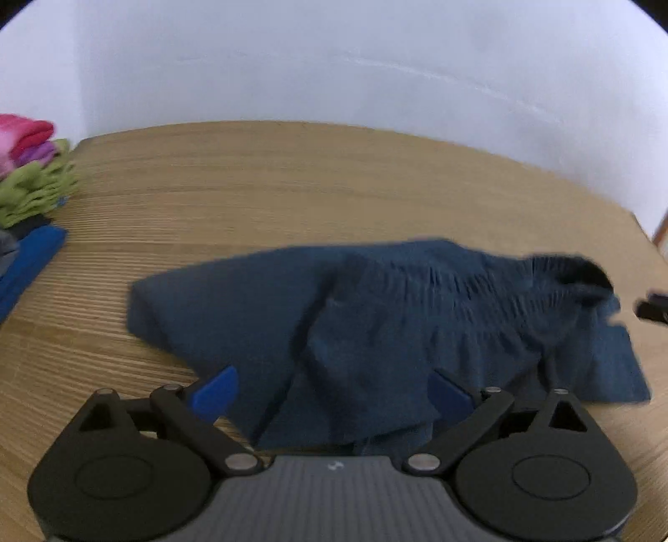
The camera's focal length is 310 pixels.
<question>Next, the distance between the spot at pixel column 423, row 91 and the spot at pixel column 483, row 223. (in centimetres)</question>
<answer>Close to 37.1 cm.</answer>
<question>How far into the scene is the spot at pixel column 269, row 191, counting from the camera in centimetres?</question>
<answer>38.9 cm.</answer>
<question>Which is farther away in this picture, the spot at pixel column 423, row 91 or the spot at pixel column 282, row 200?</question>
<answer>Farther: the spot at pixel column 423, row 91</answer>
<question>Estimate how far the spot at pixel column 427, row 151 lies from the spot at pixel column 432, row 225 in the physical scene. (in centimetres)</question>
<answer>Just about 28.1 cm.</answer>
<question>Measure the spot at pixel column 436, row 232 to the spot at pixel column 282, row 200, straight line. (in centimetres)</question>
<answer>Looks like 19.4 cm.</answer>
<question>Looking at this photo, what's the depth of the spot at pixel column 436, row 232 in centimetres?</question>
<answer>It's roughly 36.3 cm from the lens.</answer>
<question>Which sits closer to the camera, the spot at pixel column 427, row 151 or the spot at pixel column 483, row 223, in this frame?</question>
<answer>Looks like the spot at pixel column 483, row 223.</answer>
